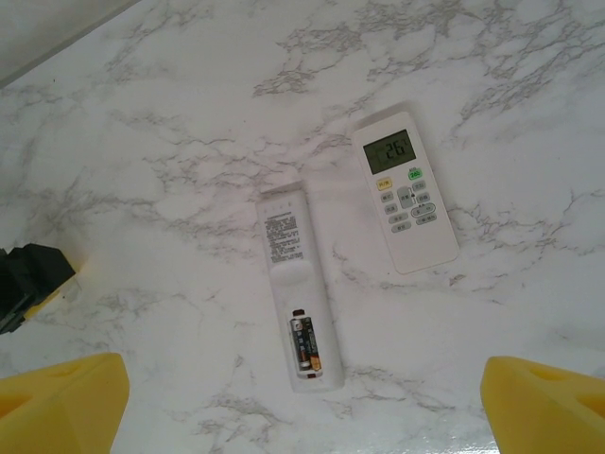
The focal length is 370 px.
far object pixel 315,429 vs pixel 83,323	Pixel 83,323
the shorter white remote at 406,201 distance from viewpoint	0.305 meters
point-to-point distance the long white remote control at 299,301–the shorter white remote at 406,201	0.127 meters
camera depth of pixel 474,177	0.302 meters
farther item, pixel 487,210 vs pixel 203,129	Pixel 203,129
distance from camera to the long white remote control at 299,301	0.334 meters
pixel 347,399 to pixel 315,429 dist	0.045 meters
